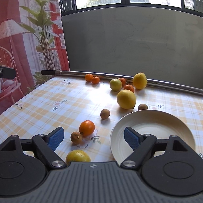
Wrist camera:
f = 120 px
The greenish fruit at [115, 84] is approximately 4.7 centimetres in width.
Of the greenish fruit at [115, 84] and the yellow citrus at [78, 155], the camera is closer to the yellow citrus.
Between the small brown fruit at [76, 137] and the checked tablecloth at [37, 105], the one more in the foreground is the small brown fruit.
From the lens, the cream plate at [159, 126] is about 27.5 centimetres away.
